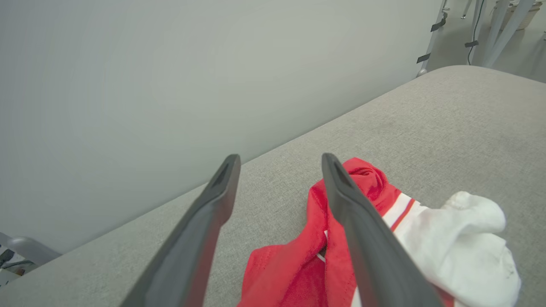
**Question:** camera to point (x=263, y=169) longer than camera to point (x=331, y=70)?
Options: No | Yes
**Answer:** No

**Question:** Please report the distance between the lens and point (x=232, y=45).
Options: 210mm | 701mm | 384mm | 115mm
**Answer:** 384mm

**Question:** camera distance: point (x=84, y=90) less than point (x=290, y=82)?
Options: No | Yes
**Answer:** Yes

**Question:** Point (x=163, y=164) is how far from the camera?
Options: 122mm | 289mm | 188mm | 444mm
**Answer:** 444mm

